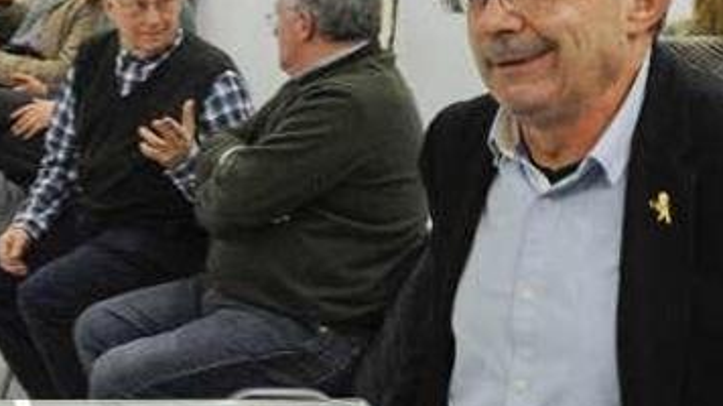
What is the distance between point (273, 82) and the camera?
6352 millimetres

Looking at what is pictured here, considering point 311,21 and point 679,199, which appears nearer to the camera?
point 679,199

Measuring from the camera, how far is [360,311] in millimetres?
3381

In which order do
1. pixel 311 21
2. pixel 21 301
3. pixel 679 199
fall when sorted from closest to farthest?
1. pixel 679 199
2. pixel 311 21
3. pixel 21 301

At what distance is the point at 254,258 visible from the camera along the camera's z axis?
11.3ft

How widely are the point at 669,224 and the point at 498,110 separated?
0.84ft

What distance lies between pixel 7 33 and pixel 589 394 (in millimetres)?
4822

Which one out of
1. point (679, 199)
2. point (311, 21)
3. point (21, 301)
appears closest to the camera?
point (679, 199)

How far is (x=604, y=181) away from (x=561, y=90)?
87mm

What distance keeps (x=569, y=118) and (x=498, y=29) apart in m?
0.10

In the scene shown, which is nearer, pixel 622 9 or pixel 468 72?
pixel 622 9

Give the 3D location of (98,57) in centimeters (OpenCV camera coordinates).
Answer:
(-58, -32, 409)

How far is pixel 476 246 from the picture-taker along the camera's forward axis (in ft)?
5.37

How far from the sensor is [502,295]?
1.57 meters

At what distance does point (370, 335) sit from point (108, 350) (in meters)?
0.57

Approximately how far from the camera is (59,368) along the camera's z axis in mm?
4000

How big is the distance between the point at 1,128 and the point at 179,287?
5.70ft

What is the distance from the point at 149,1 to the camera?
3.87 m

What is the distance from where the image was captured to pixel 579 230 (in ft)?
5.03

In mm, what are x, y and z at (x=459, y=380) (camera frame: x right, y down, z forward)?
(86, 156, 1642)

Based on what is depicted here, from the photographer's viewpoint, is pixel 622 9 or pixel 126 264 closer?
pixel 622 9

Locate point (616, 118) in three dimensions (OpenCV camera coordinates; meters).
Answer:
(0.20, -0.07, 1.52)

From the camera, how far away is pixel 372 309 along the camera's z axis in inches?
134
